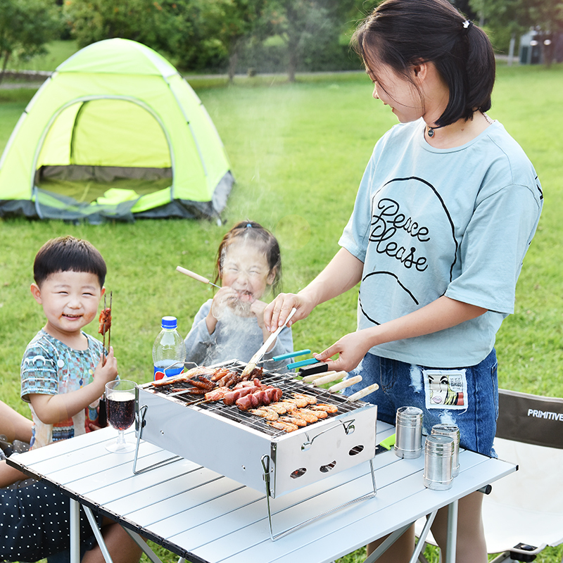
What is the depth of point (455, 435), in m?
1.69
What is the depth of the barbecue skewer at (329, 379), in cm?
171.5
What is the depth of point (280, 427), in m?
1.48
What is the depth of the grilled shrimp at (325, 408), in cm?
160.0
